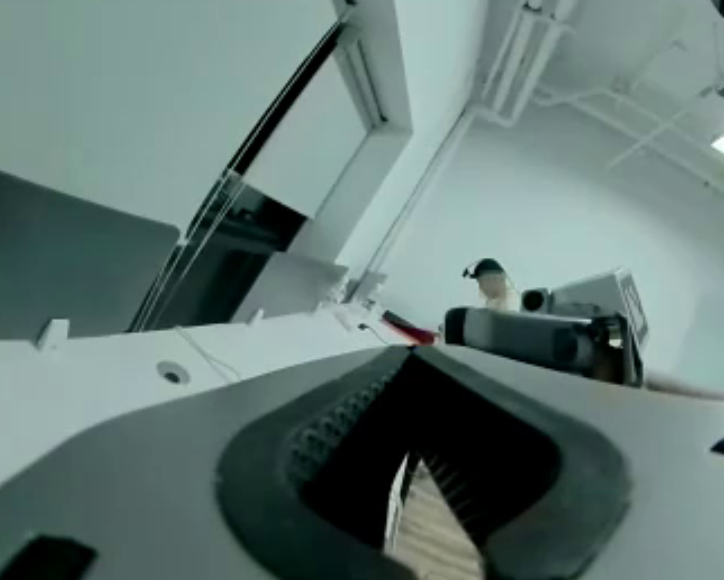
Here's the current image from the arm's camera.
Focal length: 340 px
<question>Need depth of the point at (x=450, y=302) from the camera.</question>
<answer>approx. 3.0 m</answer>
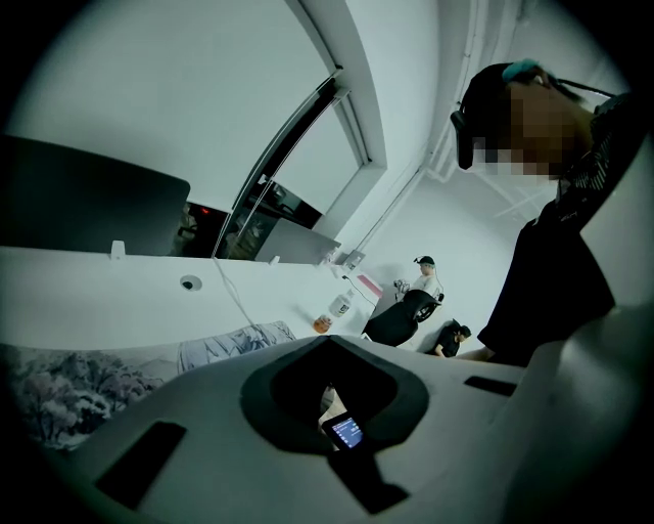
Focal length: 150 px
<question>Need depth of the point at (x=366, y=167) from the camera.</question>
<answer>approx. 1.2 m</answer>
